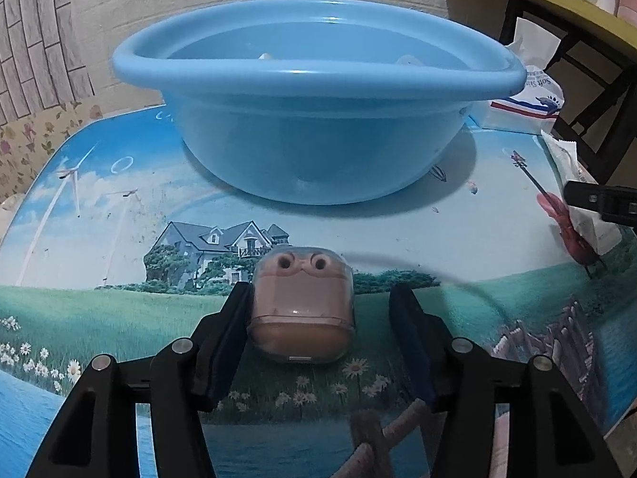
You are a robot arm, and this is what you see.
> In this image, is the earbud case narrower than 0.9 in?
No.
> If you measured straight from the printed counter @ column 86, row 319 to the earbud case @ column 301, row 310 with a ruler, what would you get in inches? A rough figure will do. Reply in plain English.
Straight-line distance, the printed counter to the earbud case: 5 in.
